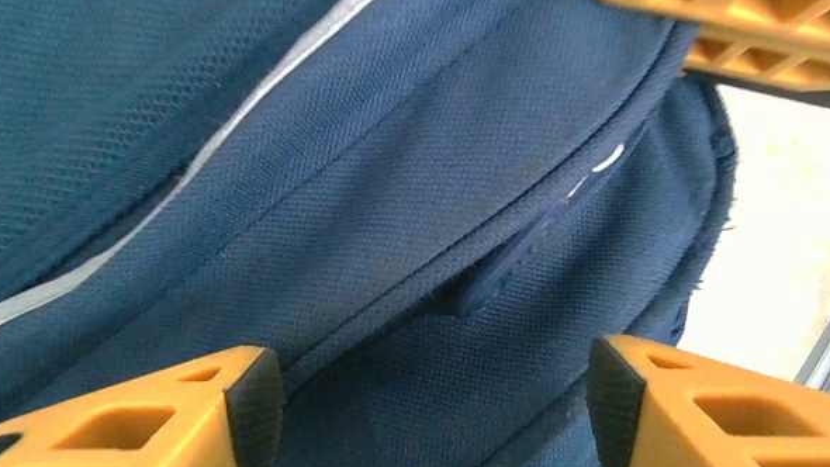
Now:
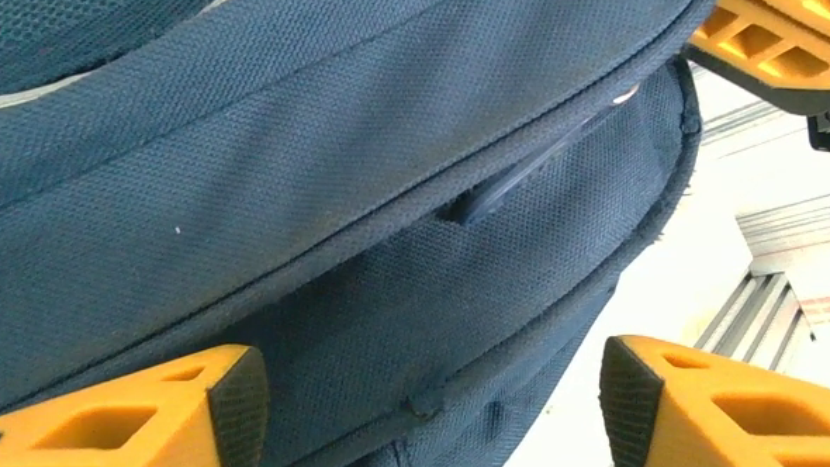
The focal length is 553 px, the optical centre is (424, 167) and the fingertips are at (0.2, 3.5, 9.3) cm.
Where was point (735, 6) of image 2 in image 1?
[723, 36]
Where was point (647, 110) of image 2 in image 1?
[668, 143]
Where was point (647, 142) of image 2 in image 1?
[672, 181]
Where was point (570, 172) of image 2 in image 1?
[577, 240]
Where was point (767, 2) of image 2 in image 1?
[754, 33]
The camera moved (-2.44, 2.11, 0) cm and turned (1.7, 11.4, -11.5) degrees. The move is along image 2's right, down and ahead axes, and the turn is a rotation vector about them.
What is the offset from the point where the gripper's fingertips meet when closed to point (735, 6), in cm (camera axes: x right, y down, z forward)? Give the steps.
In image 1: (723, 36)
Lens distortion: small
Without the rotation = (723, 36) rotated by (-1.7, -11.4, 11.5) degrees = (609, 110)
Parallax in x = 609 − 735 = -126 px
Pixels from centre = 609 − 424 = 185 px
Depth = (focal length × move right − pixels from centre × move ahead) / parallax = (553 × (-2.44) − 185 × 0) / (-126) = (-1349.32 − 0) / (-126) = -1349.32 / (-126) = 10.7 cm
Right of the camera = (x − centre x) × depth / focal length = (735 − 424) × 10.7 / 553 = 6.0 cm
Down from the camera = (y − centre y) × depth / focal length = (6 − 167) × 10.7 / 553 = -3.1 cm
From the fingertips = (right, down, depth) − fingertips = (6.0, -3.1, 10.7) − (0.2, 3.5, 9.3) = (5.8, -6.6, 1.4) cm
Between the fingers? no
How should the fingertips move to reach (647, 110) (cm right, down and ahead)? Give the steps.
In image 1: (668, 143)
Lens distortion: small
Without the rotation = (668, 143) rotated by (-1.7, -11.4, 11.5) degrees = (545, 196)
Parallax in x = 545 − 647 = -102 px
Pixels from centre = 545 − 424 = 121 px
Depth = (focal length × move right − pixels from centre × move ahead) / parallax = (553 × (-2.44) − 121 × 0) / (-102) = (-1349.32 − 0) / (-102) = -1349.32 / (-102) = 13.2 cm
Right of the camera = (x − centre x) × depth / focal length = (647 − 424) × 13.2 / 553 = 5.3 cm
Down from the camera = (y − centre y) × depth / focal length = (110 − 167) × 13.2 / 553 = -1.4 cm
From the fingertips = (right, down, depth) − fingertips = (5.3, -1.4, 13.2) − (0.2, 3.5, 9.3) = (5.1, -4.9, 3.9) cm
Between the fingers? no
